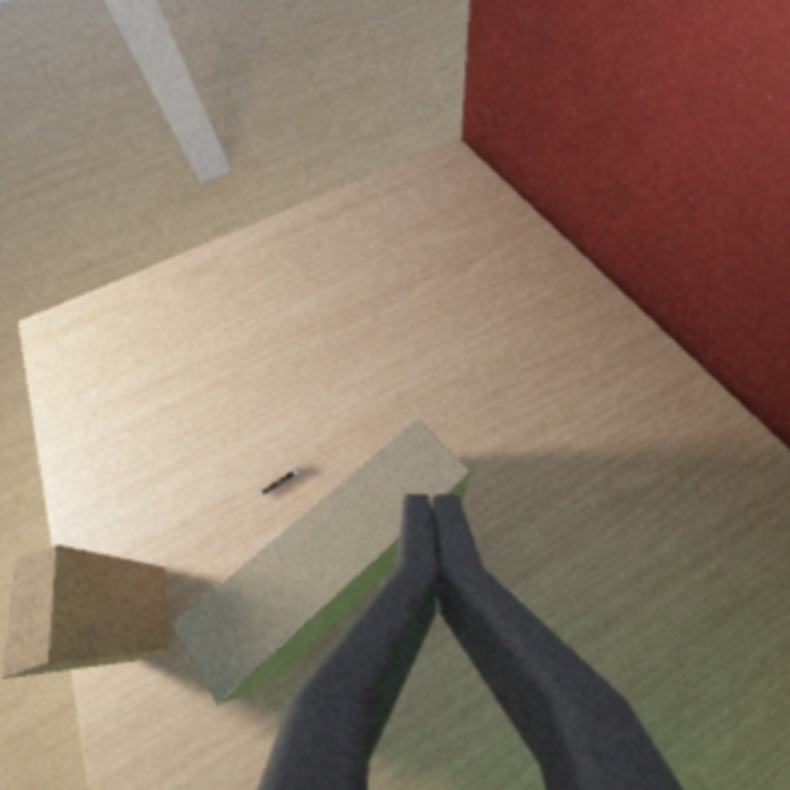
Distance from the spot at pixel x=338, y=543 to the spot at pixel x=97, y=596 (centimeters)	19.8
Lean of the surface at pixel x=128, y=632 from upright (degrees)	0
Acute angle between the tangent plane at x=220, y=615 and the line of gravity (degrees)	90
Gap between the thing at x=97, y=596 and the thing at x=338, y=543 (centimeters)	6.0
